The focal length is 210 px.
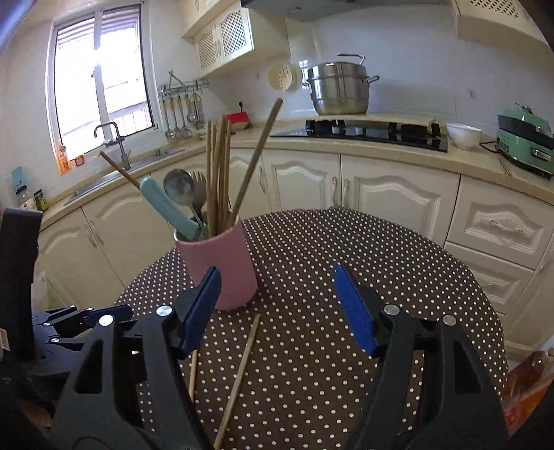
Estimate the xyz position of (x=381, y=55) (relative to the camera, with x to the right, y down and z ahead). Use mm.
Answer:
(465, -725, 685)

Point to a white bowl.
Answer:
(464, 135)

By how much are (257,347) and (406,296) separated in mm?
186

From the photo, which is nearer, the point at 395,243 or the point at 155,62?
the point at 395,243

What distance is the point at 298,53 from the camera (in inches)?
37.34

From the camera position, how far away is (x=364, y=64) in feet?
2.51

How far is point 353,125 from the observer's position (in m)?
0.68

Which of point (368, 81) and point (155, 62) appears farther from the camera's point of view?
point (155, 62)

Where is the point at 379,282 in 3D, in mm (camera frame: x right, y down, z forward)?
(128, 86, 243)

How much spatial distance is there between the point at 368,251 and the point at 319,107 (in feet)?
2.05

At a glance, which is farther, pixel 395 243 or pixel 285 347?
pixel 395 243

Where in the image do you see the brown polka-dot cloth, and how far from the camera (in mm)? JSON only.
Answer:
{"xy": [364, 270], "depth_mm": 265}

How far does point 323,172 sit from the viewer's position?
0.67 meters

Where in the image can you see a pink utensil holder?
(221, 266)

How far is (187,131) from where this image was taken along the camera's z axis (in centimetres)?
136.5

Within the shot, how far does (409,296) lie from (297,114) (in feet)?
3.83

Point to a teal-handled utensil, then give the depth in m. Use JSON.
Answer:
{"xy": [166, 207], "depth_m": 0.184}

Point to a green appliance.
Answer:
(524, 145)

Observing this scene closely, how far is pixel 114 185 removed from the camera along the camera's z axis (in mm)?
722

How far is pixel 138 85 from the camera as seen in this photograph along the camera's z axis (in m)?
1.04

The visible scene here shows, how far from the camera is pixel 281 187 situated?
84.0cm

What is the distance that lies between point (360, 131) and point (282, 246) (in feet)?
1.56

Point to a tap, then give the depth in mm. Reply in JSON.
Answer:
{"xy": [124, 155], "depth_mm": 987}
